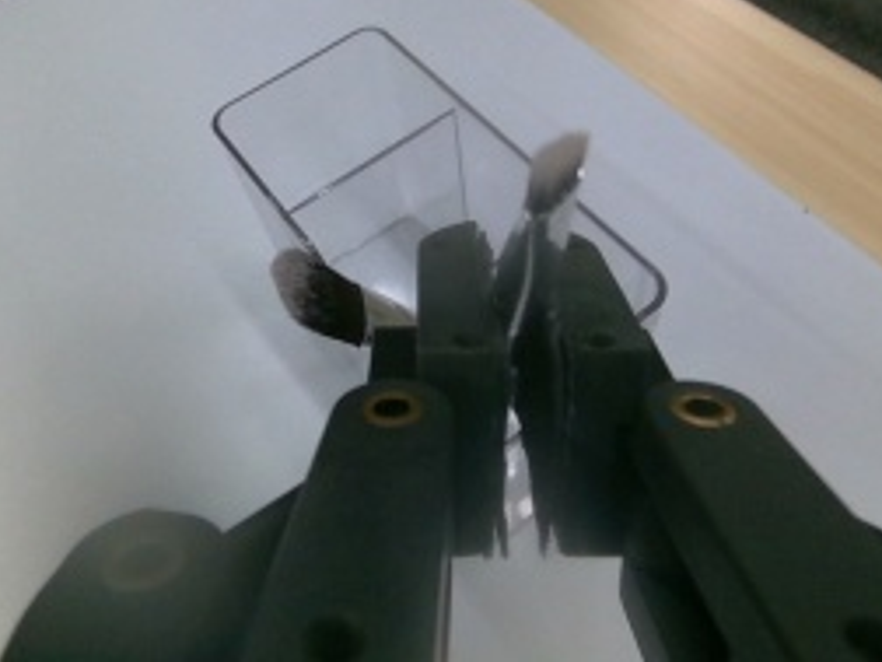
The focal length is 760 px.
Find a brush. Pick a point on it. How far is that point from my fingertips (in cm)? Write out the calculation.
Where the fingertips would meet: at (493, 284), depth ≈ 11.2 cm
Brush: at (334, 306), depth ≈ 16.8 cm
Ahead = object depth - fingertip depth = 16.8 - 11.2 = 5.6 cm
Right of the fingertips ≈ -3.1 cm
Down from the fingertips ≈ 0.8 cm
Distance = sqrt(ahead^2 + right^2 + down^2) = sqrt(5.6^2 + (-3.1)^2 + 0.8^2) = 6.5 cm
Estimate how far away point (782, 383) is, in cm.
26.1
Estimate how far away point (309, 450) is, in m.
0.27
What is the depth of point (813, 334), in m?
0.27
